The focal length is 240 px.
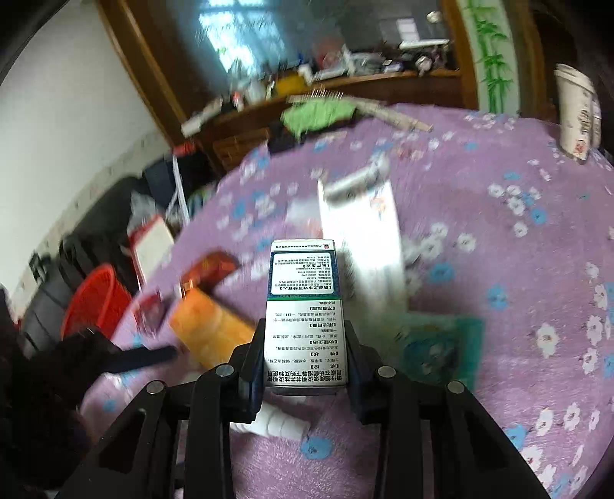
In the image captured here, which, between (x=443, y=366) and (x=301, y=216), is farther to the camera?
(x=301, y=216)

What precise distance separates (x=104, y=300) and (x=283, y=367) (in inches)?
19.71

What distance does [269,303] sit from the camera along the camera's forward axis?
10.6cm

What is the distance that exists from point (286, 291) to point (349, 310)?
0.058 m

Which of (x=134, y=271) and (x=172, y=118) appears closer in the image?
(x=134, y=271)

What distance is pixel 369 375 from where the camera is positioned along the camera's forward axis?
7.7 cm

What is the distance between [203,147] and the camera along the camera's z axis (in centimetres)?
105.0

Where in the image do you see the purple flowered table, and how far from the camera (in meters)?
(499, 269), 0.144 meters

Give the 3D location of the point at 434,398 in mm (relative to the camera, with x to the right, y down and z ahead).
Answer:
(47, 47, 64)

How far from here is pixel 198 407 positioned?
5.8 cm

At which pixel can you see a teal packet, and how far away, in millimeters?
[441, 346], 106 millimeters

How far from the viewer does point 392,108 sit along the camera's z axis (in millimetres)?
422

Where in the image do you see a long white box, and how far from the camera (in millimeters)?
(361, 234), 150 millimeters

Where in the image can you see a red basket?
(96, 303)

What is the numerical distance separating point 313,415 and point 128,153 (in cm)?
168.9

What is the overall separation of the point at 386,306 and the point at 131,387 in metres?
0.276

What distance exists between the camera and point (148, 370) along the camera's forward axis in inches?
7.73

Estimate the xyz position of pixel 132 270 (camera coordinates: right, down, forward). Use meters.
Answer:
(-0.689, 0.020, 0.775)

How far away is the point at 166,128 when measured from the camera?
3.454ft

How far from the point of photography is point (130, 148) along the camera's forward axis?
1079 mm

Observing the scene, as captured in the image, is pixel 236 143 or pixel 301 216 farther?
pixel 236 143
